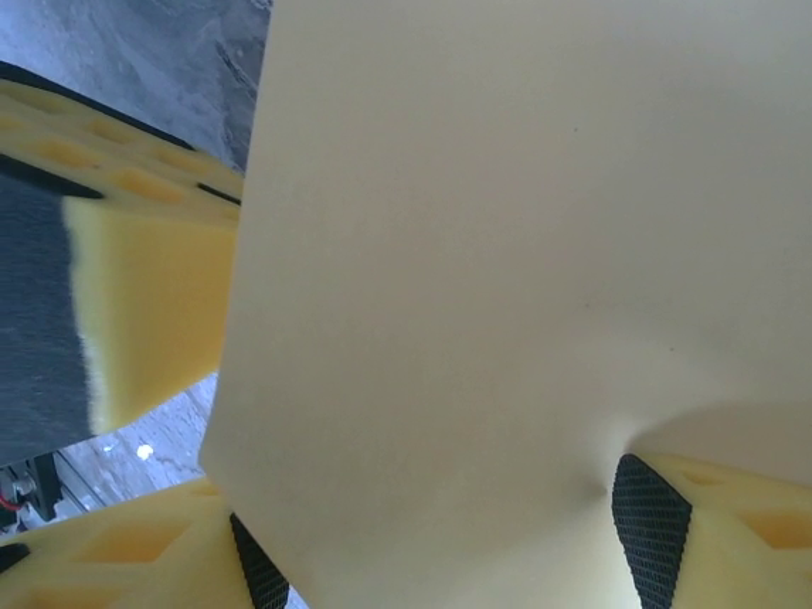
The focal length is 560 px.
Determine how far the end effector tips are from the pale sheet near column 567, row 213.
about 4.8 cm
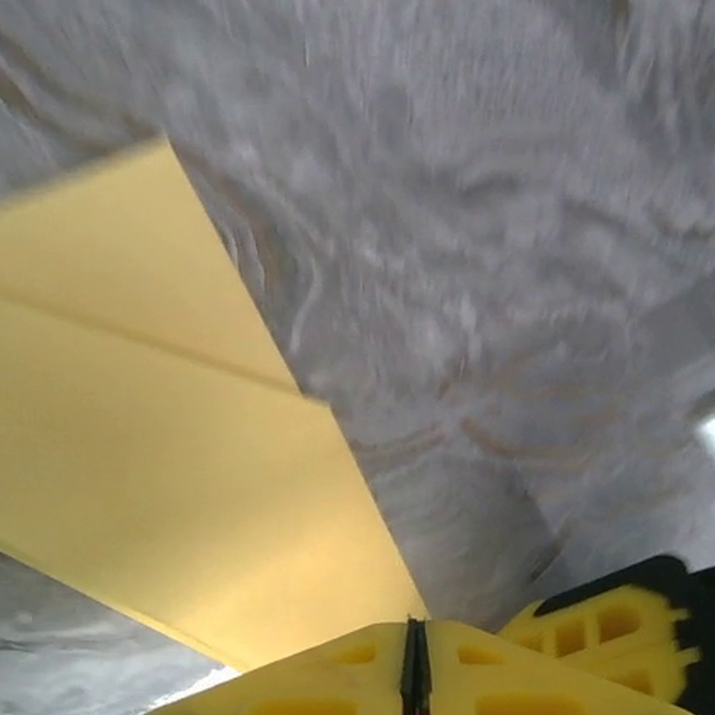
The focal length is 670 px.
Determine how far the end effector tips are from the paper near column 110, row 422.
about 6.9 cm
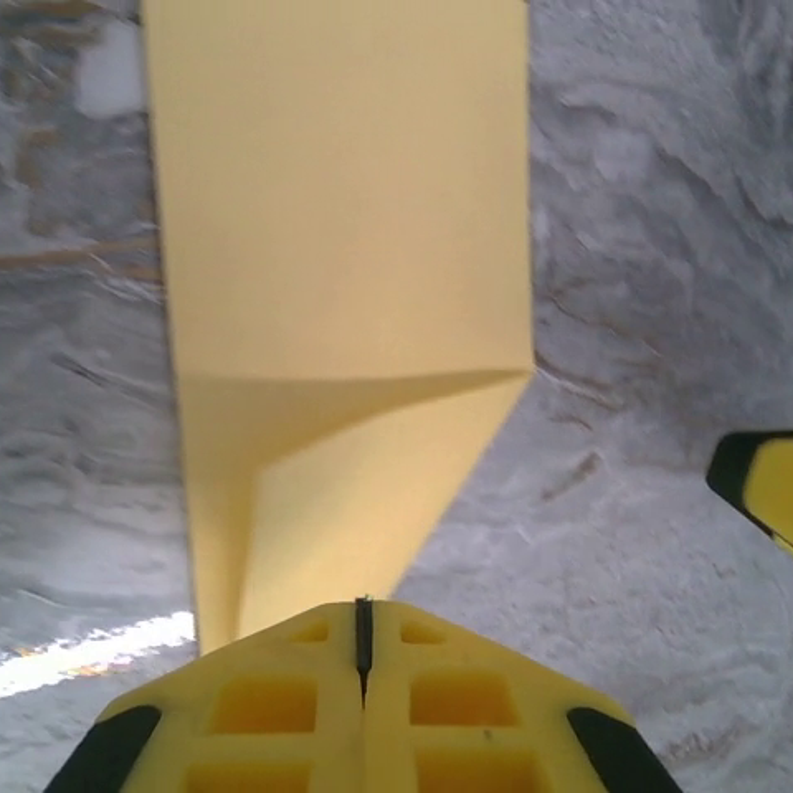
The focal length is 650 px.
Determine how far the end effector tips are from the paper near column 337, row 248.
about 8.5 cm
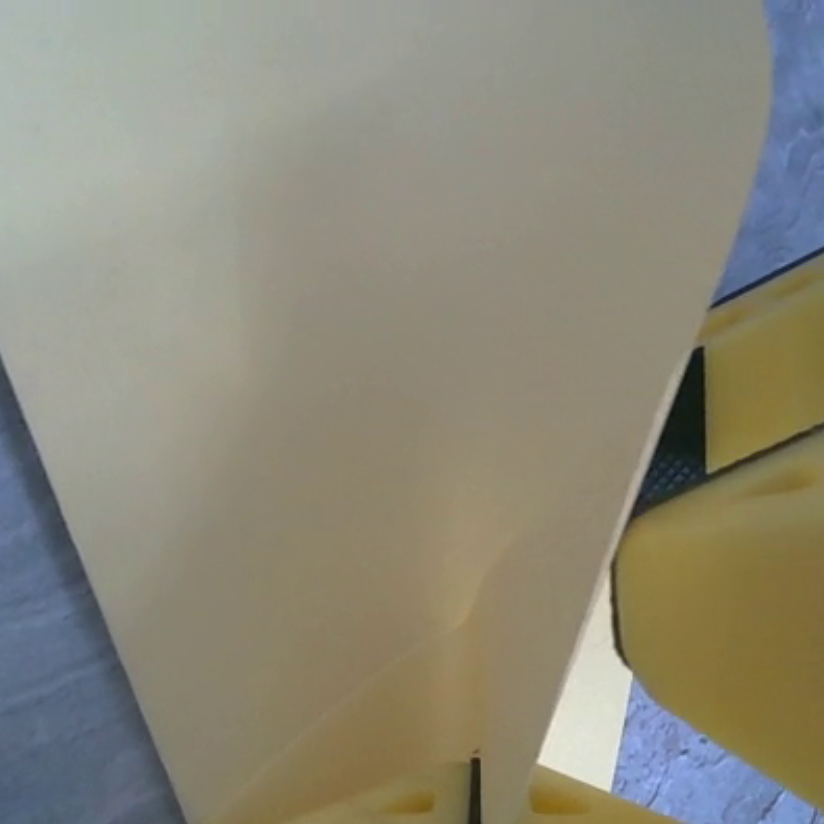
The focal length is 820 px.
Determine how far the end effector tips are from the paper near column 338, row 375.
about 5.2 cm
